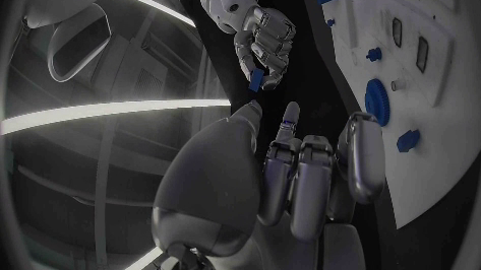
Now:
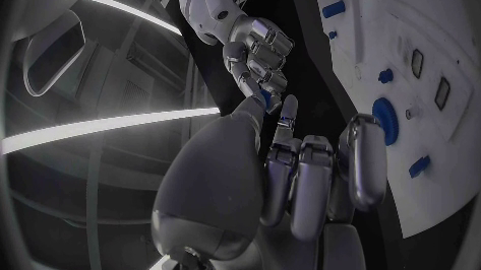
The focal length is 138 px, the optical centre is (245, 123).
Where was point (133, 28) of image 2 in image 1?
[148, 19]
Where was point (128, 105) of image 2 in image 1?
[141, 91]
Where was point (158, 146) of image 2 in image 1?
[168, 133]
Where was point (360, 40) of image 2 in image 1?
[353, 24]
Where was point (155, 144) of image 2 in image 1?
[166, 131]
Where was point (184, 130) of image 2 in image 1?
[195, 119]
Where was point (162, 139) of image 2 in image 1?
[173, 127]
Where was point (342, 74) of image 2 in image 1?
[342, 63]
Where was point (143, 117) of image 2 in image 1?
[156, 103]
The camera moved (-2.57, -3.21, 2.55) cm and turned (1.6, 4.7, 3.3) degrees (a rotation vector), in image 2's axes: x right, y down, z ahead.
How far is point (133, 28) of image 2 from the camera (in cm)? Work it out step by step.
Same point in image 1: (148, 19)
Lens distortion: too large to triangulate
Depth ≈ 196.8 cm
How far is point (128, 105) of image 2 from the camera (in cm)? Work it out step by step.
Same point in image 1: (141, 91)
Lens distortion: too large to triangulate
Depth ≈ 190.0 cm
